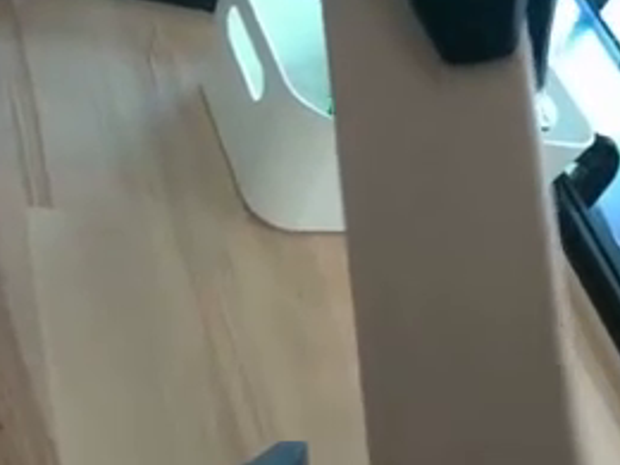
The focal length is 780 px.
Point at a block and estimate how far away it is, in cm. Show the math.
Location: (456, 315)
Edges: (353, 289), (559, 268)
Apparent size = √((559 - 353)² + (289 - 268)²) = 207 px
Physical size ≈ 2.9 cm
Distance = focal length · physical size / apparent size = 780 · 2.9 / 207 = 10.9 cm
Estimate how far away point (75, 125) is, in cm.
38.1
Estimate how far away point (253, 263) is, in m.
0.385
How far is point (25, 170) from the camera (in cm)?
35.2
